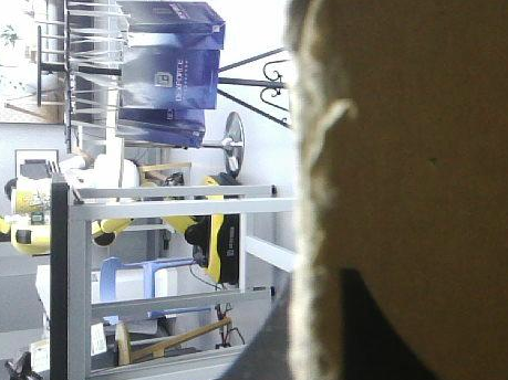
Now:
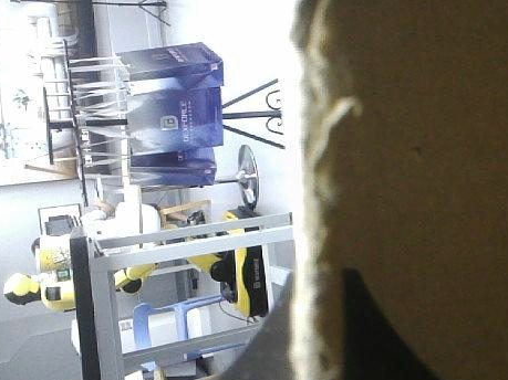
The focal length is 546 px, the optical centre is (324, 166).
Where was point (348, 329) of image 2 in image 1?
on the gripper
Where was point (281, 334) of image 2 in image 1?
on the gripper
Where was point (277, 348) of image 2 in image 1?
on the gripper
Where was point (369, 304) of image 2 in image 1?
on the gripper
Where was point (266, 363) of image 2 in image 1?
on the gripper
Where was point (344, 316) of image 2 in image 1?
on the gripper
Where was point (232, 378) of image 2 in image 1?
on the gripper
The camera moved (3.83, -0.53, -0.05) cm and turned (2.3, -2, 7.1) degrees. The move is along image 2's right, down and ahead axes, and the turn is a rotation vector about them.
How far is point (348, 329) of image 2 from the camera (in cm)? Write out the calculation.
Same point in image 1: it moves with the camera, so can't triangulate
Depth by eye ≈ 9.0 cm
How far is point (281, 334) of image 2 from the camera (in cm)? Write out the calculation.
Same point in image 1: it moves with the camera, so can't triangulate
Depth by eye ≈ 8.8 cm
